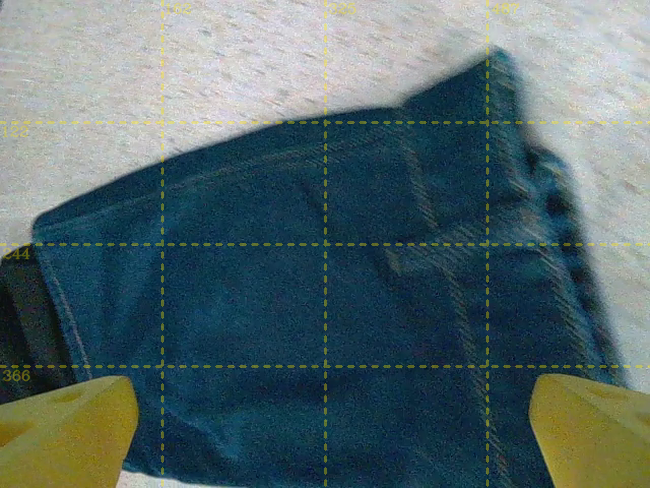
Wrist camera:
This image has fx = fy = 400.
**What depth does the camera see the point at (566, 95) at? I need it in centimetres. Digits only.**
14.6

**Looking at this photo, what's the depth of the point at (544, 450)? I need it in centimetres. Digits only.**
8.9

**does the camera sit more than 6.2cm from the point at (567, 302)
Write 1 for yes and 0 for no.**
1

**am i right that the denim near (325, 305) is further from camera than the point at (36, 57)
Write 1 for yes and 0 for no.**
0

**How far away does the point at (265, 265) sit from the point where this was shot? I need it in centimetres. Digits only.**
23.5

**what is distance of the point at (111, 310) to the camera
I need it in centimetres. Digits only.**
35.8

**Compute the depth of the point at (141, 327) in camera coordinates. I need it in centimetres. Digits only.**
33.4

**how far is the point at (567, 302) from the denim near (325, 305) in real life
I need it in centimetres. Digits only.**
11.5

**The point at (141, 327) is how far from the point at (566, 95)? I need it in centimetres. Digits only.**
33.3

